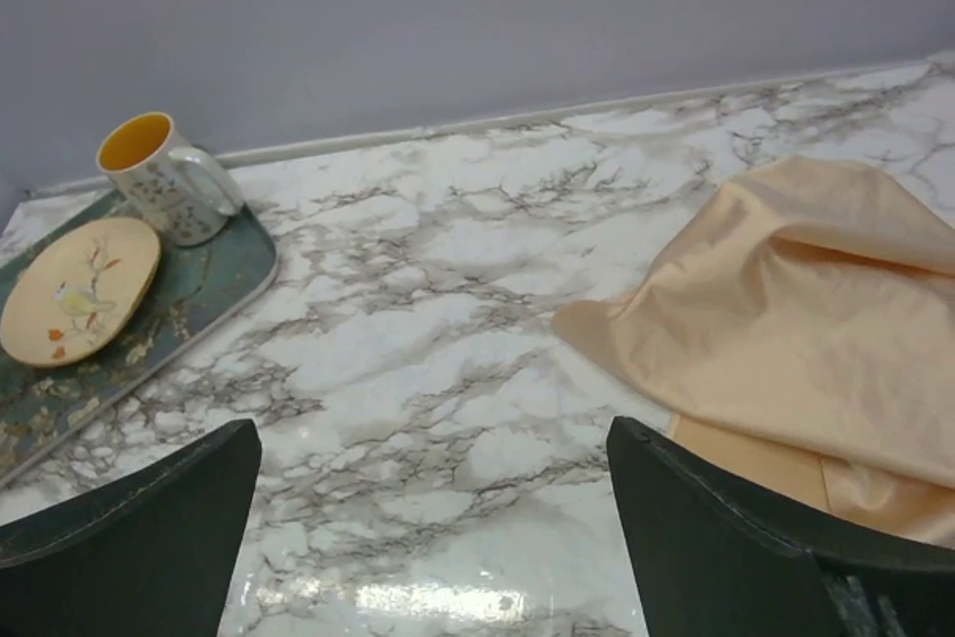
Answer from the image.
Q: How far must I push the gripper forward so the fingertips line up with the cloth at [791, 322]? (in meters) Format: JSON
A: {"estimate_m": 0.225}
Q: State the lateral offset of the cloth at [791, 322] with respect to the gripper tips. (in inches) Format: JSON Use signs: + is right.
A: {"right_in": 10.0}
